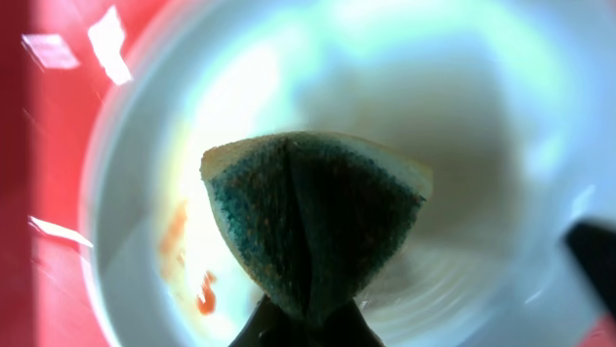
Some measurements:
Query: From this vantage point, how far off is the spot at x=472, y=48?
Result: approximately 10.8 cm
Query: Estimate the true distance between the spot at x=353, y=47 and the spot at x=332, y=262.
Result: approximately 6.8 cm
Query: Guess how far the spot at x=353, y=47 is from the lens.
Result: approximately 10.1 cm
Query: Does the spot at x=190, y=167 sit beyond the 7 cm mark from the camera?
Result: yep
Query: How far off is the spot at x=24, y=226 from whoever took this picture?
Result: approximately 9.8 cm
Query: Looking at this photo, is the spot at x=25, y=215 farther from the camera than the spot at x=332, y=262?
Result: yep
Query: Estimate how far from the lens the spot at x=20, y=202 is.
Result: approximately 9.6 cm
